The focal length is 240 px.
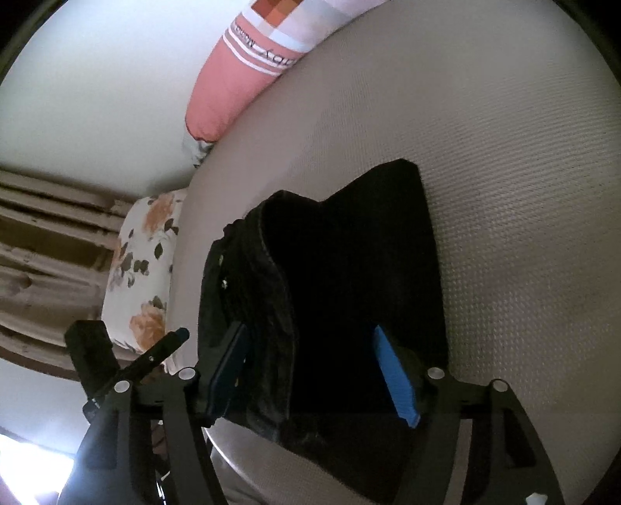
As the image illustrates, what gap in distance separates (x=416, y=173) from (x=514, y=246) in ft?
0.25

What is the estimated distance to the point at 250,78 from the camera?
0.35 m

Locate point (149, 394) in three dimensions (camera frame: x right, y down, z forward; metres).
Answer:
(-0.055, 0.045, 0.060)

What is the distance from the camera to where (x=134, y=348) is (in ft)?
2.00

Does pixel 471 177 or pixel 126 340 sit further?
pixel 126 340

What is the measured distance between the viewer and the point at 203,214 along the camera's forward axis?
1.591 feet

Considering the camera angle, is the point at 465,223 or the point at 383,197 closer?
the point at 465,223

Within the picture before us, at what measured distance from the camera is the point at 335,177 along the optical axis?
0.648 ft

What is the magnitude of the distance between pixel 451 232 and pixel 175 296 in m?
0.64

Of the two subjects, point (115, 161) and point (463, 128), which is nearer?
point (463, 128)

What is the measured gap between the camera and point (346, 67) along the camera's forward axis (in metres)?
0.22

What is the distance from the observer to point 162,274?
652 millimetres

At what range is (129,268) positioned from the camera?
678 mm

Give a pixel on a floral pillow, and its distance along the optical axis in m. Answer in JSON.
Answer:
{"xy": [143, 272], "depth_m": 0.657}

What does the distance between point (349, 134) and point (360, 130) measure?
0.040 ft

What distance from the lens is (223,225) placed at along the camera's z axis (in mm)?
374

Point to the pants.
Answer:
(346, 280)

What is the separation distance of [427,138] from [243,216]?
253 mm

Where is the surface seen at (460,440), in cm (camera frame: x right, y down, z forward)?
(8.1, 9.4, 8.1)
